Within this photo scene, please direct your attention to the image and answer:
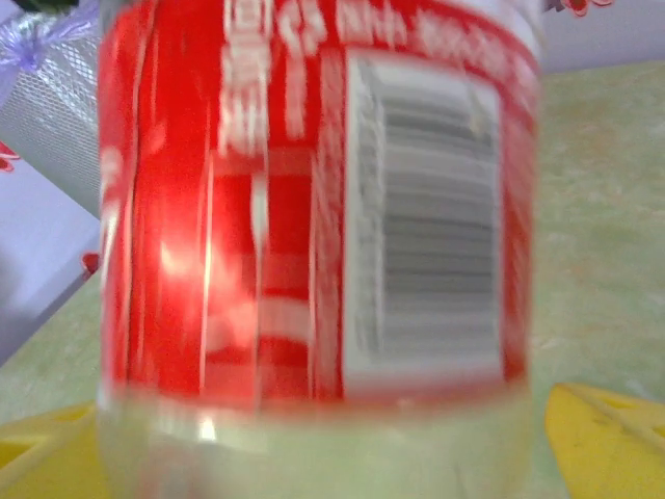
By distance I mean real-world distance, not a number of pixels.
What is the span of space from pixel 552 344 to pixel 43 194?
0.69 meters

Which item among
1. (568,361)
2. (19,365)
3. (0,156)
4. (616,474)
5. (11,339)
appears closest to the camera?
(616,474)

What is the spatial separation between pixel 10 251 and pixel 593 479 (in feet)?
2.38

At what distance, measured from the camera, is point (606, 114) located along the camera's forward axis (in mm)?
387

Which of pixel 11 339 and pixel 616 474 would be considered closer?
pixel 616 474

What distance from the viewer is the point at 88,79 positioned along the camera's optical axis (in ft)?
0.92

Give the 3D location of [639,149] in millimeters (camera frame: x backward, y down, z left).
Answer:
(-342, -86, -260)

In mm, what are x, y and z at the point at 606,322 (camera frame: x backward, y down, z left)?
(-258, 47, -175)

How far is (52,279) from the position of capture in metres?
0.63

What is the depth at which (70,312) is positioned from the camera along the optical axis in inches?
21.93

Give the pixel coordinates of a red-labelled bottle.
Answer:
[311, 230]

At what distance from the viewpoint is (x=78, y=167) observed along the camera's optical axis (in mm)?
336

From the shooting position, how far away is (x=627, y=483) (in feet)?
0.22

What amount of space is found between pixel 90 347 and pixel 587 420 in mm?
529

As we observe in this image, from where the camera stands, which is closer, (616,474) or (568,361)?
(616,474)

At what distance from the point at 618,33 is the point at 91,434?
1.846 feet

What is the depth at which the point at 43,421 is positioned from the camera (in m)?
0.08

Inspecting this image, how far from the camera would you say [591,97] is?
41.2 centimetres
